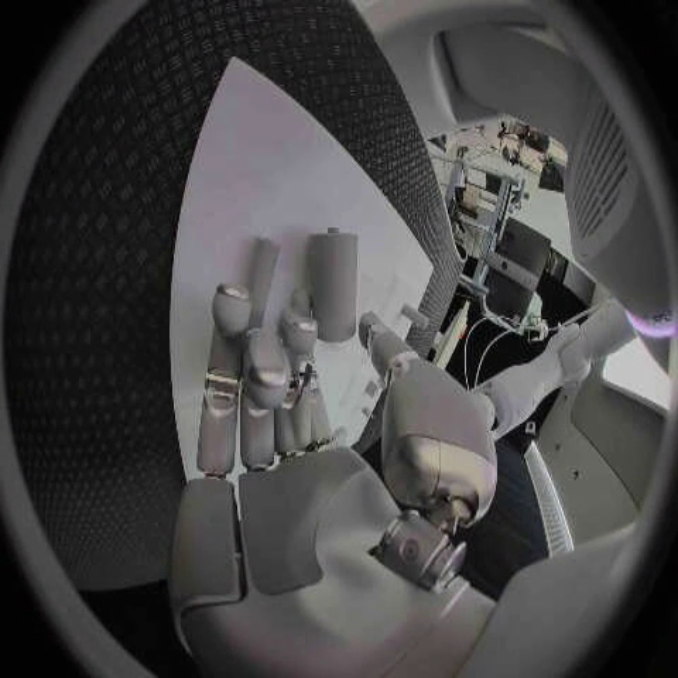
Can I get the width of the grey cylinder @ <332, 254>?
1.3 inches

